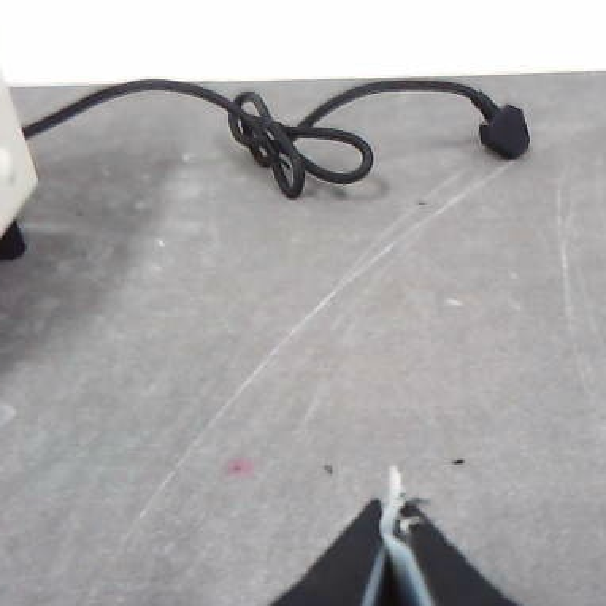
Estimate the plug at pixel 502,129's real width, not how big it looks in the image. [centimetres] About 3.5 centimetres.
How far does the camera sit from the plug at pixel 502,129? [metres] About 0.527 metres.
